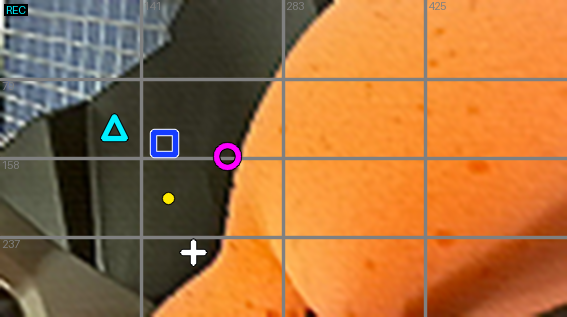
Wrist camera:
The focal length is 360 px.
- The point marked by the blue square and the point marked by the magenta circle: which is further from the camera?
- The point marked by the blue square
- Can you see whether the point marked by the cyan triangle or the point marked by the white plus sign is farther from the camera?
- The point marked by the cyan triangle
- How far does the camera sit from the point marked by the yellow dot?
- ~33.4 cm
